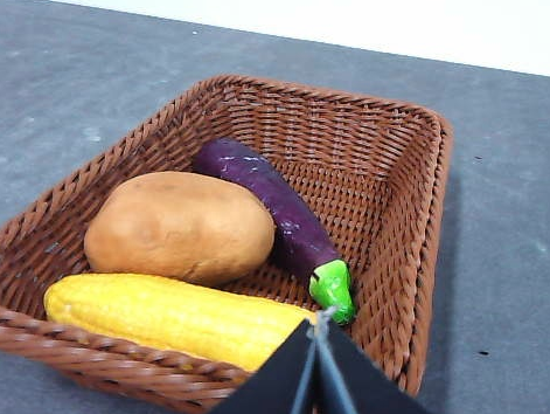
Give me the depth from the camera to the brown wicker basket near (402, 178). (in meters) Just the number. 0.364
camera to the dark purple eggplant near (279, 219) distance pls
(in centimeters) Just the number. 29.6
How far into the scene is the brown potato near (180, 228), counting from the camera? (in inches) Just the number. 10.0
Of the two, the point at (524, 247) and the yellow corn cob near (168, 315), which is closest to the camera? yellow corn cob near (168, 315)
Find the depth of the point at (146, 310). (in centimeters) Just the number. 22.9
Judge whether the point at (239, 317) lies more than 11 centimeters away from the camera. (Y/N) Y
